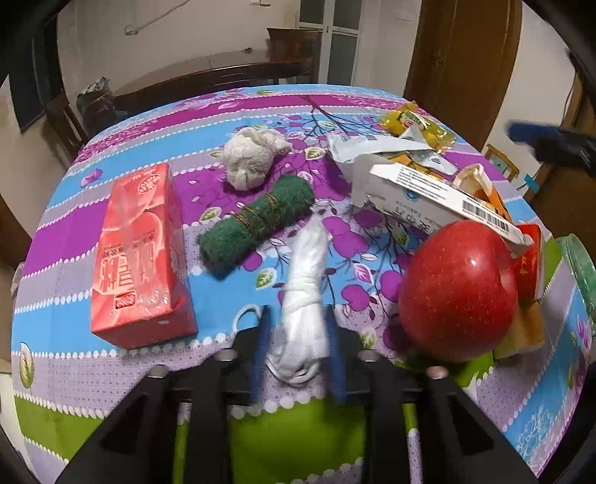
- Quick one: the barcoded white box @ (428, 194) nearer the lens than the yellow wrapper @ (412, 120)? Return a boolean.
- true
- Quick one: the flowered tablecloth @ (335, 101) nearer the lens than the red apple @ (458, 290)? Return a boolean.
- false
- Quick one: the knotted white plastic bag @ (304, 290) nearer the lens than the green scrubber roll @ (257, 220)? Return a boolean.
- true
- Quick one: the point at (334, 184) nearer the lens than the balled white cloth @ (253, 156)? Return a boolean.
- false
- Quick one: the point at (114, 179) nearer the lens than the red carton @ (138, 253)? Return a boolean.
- false
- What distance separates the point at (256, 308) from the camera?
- Its depth is about 13 cm.
